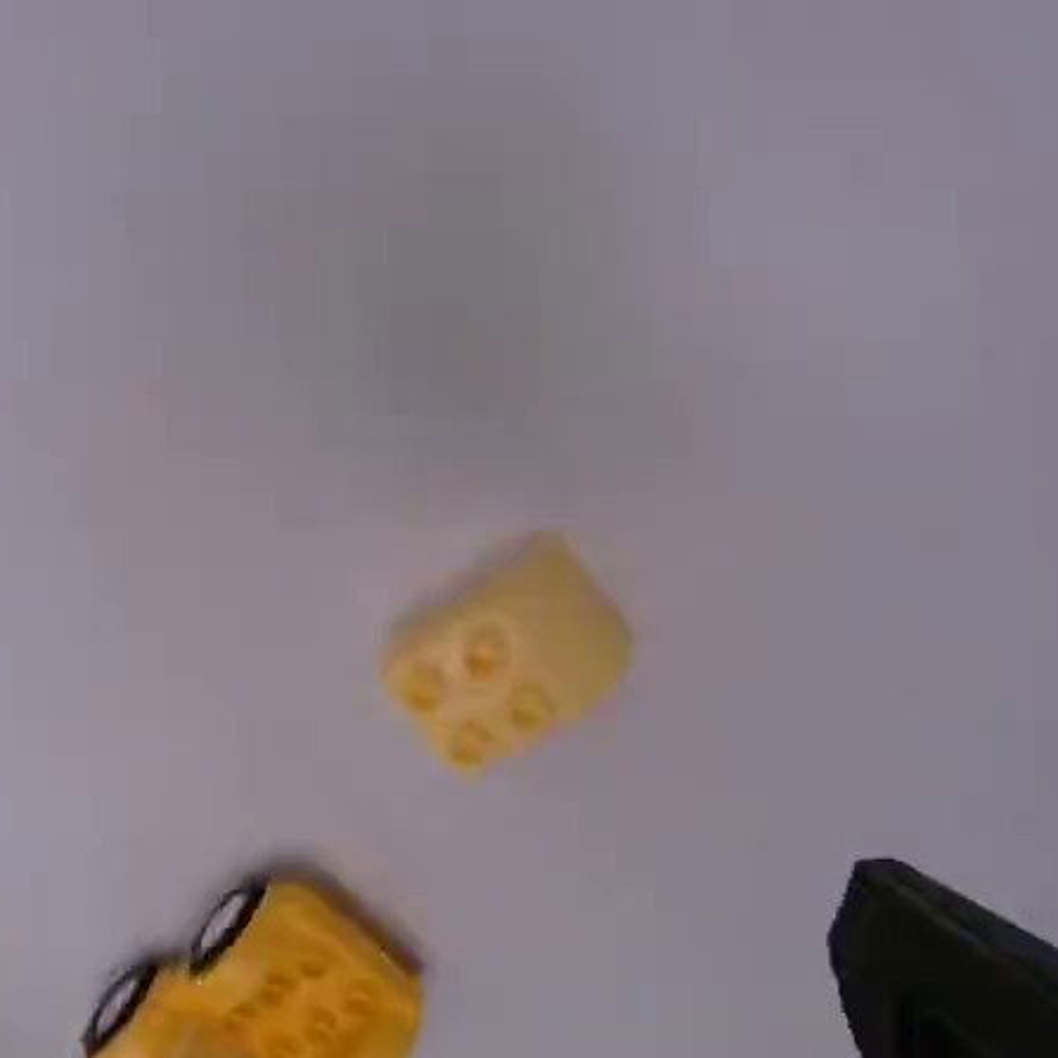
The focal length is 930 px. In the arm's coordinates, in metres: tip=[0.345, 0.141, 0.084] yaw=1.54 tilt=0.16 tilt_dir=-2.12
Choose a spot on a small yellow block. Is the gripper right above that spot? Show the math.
Small yellow block: pixel (502, 661)
Going straight down, the gripper lands at: (477, 538)
Offset right in the image ≈ 0.008 m
Offset up in the image ≈ -0.021 m
Image right, in the arm's axes = (cos(yaw), sin(yaw)) = (cos(1.54), sin(1.54)) = (0.031, 1.000)
Image up, in the arm's axes = (-sin(yaw), cos(yaw)) = (-1.000, 0.031)
Move = offset right * image right + offset up * image up = 0.008 * (0.031, 1.000) + (-0.021) * (-1.000, 0.031) = (0.021, 0.007) m
Goal = tip + move = (0.345, 0.141) + (0.021, 0.007) = (0.366, 0.148) m
Distance to move = sqrt(0.021^2 + 0.007^2) = 0.022 m
Lined up (within 0.02 m)? 0.022 >= 0.02, so no
